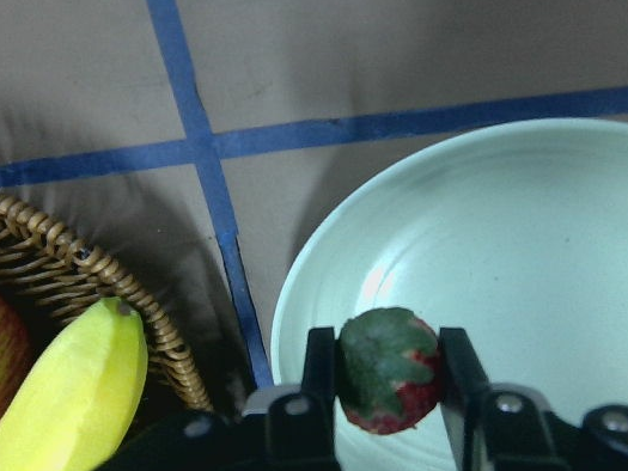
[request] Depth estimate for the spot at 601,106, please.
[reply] approx. 18.3 centimeters
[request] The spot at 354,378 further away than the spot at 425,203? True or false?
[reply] false
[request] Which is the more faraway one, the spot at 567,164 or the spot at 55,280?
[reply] the spot at 55,280
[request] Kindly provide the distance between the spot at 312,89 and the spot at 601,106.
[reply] approx. 9.8 centimeters
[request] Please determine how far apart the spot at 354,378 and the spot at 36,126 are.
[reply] approx. 15.1 centimeters
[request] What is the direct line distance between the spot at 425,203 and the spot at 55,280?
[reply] approx. 15.4 centimeters
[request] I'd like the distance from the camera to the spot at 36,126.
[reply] approx. 21.1 centimeters
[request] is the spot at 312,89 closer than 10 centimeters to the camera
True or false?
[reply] false
